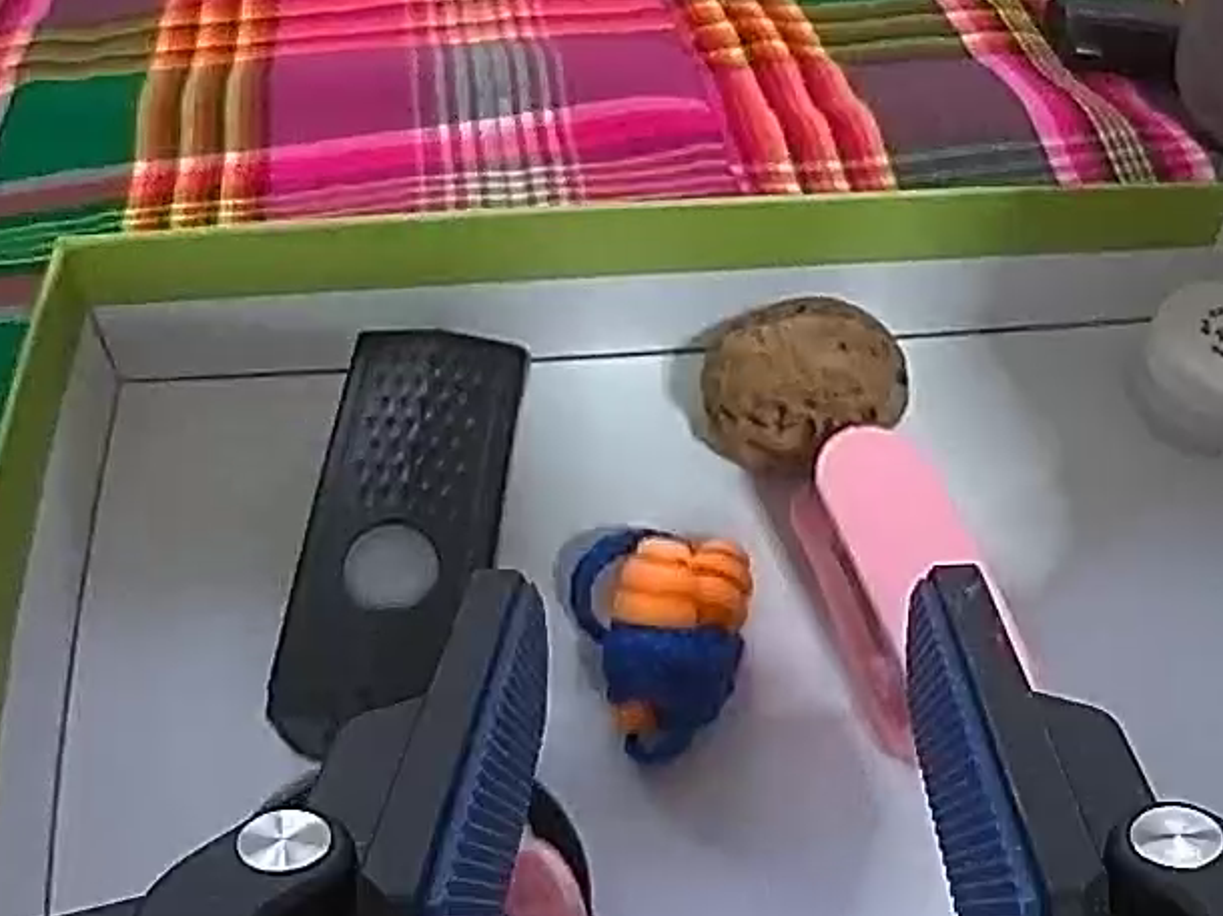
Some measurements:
Given that the black remote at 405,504 won't move, must the blue-orange toy go left or right to reach it?
A: right B: left
Answer: B: left
Would the blue-orange toy be too wide for fingers opened to 0.04 m?
A: No B: Yes
Answer: A: No
In which horizontal direction must the white cap at 1219,349 be translated to be centred in the frame?
A: left B: right
Answer: A: left
Tell me whether the white cap at 1219,349 needs to go down or up in the image to reach the blue-orange toy.
A: up B: down
Answer: B: down
